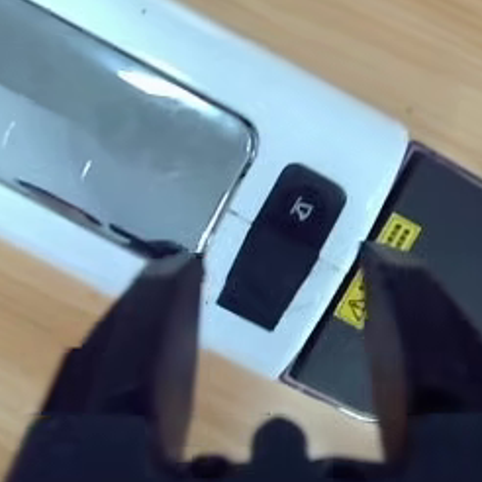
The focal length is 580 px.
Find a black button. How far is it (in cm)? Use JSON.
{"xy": [285, 245], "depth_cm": 16.6}
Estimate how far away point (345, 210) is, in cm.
16.6
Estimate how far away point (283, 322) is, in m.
0.173
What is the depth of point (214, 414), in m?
0.406
